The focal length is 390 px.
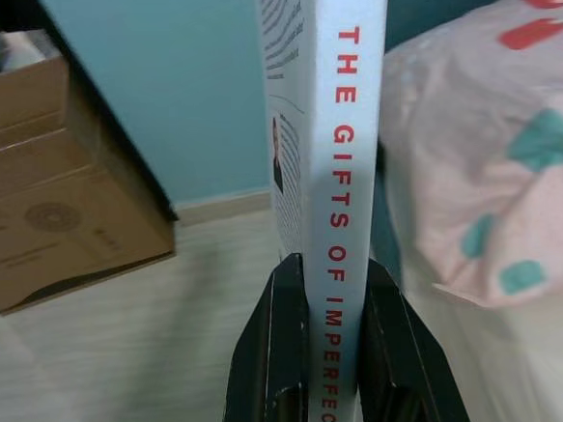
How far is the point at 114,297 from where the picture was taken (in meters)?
0.884

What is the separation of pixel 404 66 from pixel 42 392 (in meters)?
0.889

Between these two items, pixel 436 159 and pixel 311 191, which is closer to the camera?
pixel 311 191

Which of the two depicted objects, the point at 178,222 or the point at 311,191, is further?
the point at 178,222

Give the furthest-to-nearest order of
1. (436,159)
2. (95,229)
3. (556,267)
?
(95,229)
(436,159)
(556,267)

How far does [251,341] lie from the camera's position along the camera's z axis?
0.070m

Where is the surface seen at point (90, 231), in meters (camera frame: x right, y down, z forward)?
(-0.374, 0.040, 0.789)

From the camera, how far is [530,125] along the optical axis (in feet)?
1.017

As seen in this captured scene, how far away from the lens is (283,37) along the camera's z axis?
0.313 feet

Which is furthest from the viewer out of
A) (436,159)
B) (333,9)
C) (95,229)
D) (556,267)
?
(95,229)

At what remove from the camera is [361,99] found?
0.067 meters

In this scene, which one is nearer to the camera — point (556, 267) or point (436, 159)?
point (556, 267)

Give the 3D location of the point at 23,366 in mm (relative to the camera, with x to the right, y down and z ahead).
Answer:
(-530, 320, 833)

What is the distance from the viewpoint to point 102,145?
72.2 cm

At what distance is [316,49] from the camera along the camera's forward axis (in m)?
0.066

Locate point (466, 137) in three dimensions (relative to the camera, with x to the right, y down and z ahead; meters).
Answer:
(0.168, -0.066, 0.355)

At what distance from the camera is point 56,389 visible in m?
0.806

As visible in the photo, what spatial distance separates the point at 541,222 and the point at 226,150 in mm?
630

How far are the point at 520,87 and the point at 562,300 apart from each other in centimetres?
17.9

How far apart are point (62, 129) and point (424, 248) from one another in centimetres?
54.3

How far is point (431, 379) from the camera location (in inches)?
2.50

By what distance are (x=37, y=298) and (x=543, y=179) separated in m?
0.976

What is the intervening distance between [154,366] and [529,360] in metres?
0.701
